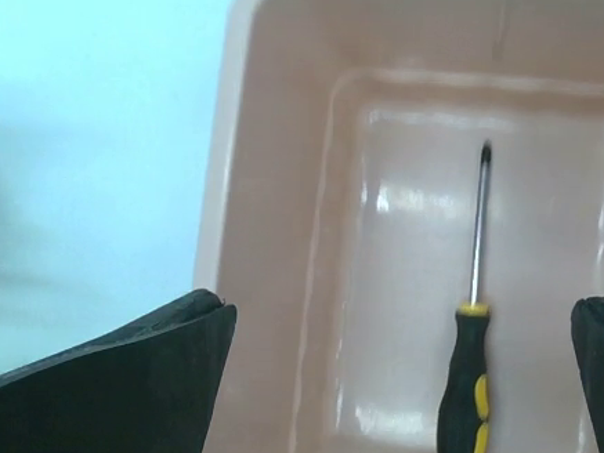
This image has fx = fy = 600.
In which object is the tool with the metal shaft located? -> In the pinkish plastic bin
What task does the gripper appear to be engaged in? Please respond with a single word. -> Grasping
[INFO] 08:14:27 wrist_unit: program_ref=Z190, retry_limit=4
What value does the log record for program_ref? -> Z190
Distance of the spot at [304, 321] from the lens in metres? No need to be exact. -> 0.36
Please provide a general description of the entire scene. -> The view looks down into a pinkish plastic bin with a screwdriver lying on its glossy floor. The screwdriver has a metal shaft and a black and yellow handle. Two dark gripper fingers enter from the left and right edges, and a pale blue surface is visible outside the bin on the left.
